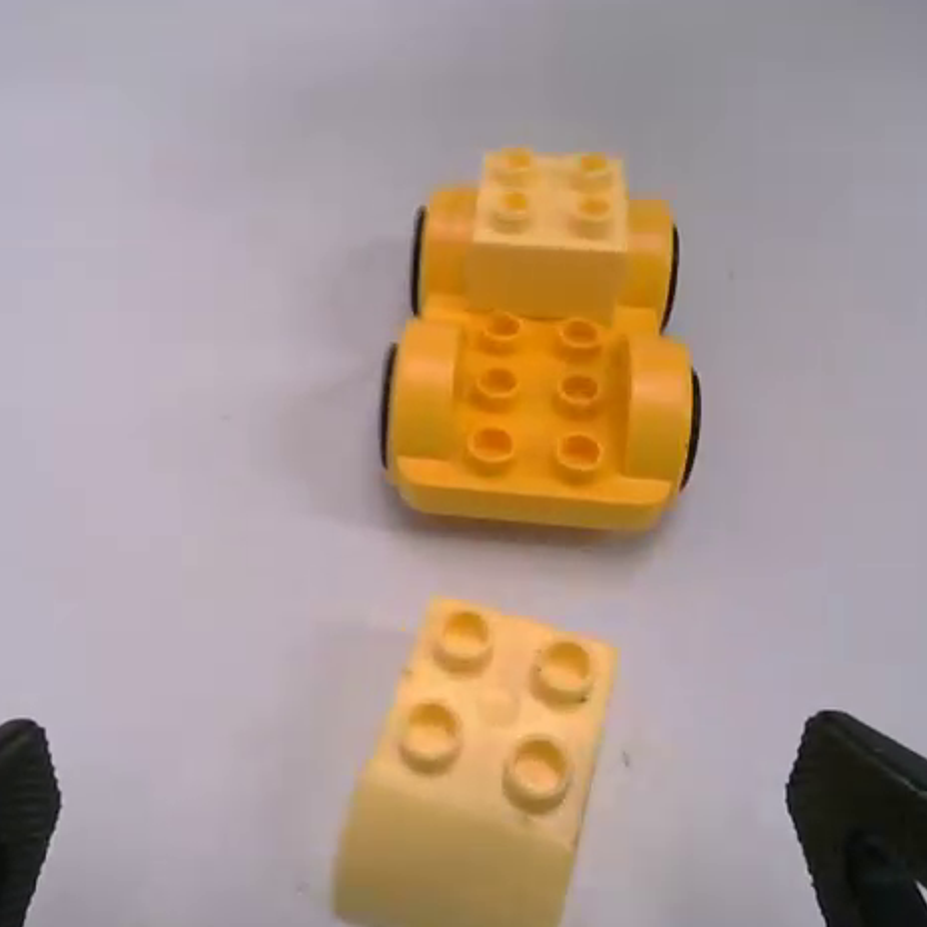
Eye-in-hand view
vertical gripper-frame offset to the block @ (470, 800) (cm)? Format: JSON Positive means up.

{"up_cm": -1.6}

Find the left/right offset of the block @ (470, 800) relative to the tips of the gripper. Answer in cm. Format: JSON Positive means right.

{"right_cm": 0.6}

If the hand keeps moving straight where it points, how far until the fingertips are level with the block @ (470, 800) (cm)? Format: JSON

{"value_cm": 0.9}

